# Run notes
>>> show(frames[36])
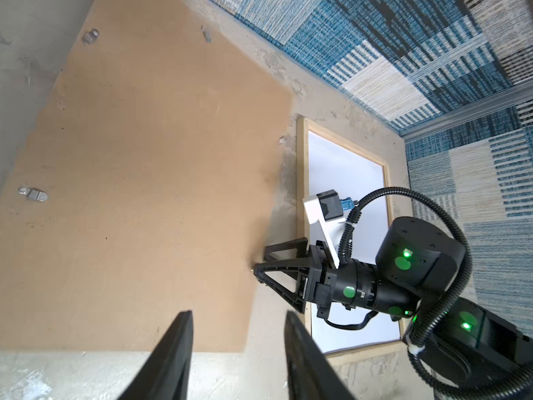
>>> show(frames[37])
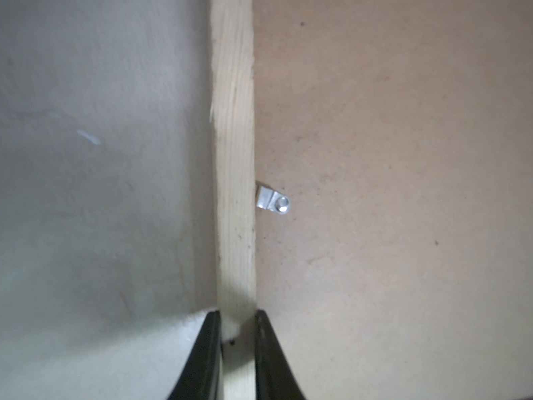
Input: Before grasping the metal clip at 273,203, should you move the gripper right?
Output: Yes
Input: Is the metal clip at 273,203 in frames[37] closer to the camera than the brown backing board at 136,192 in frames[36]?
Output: Yes
